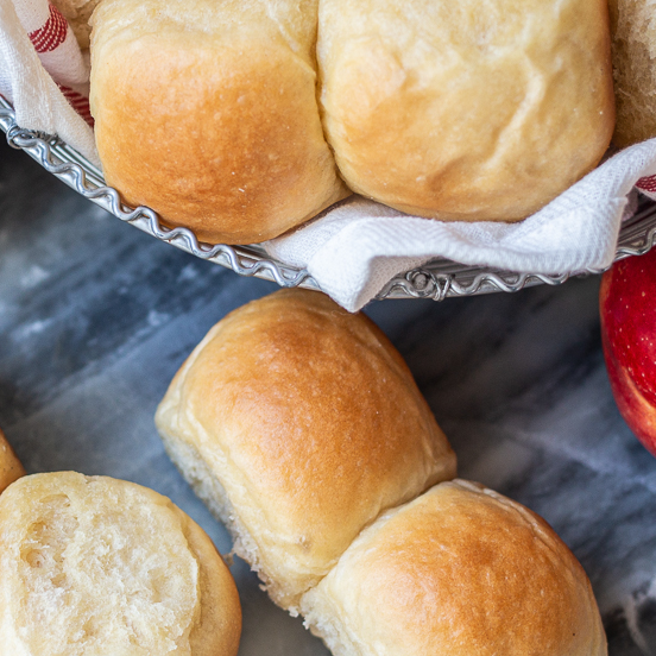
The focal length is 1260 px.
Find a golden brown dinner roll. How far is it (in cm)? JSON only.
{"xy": [301, 433], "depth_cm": 27.1}
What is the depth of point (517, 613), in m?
0.264
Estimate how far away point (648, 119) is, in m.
0.240
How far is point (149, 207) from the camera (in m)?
0.248
